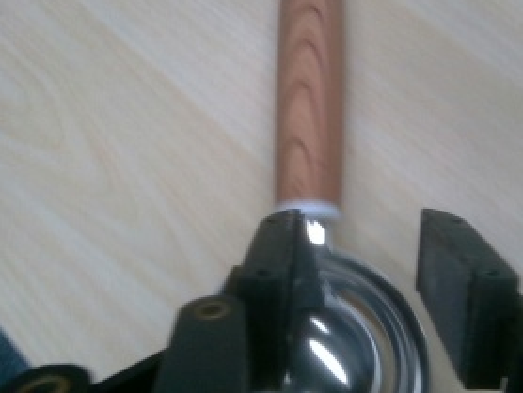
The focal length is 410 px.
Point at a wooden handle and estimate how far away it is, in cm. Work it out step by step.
Location: (311, 31)
Edge pixels: (277, 98), (341, 98)
Size in the image = 341 − 277 = 64 px
Real size ≈ 2.3 cm
Depth = focal length × real size ÷ size in the image = 410 × 2.3 ÷ 64 = 14.7 cm
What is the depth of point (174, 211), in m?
0.157
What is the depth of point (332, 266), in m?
0.121
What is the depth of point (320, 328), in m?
0.115
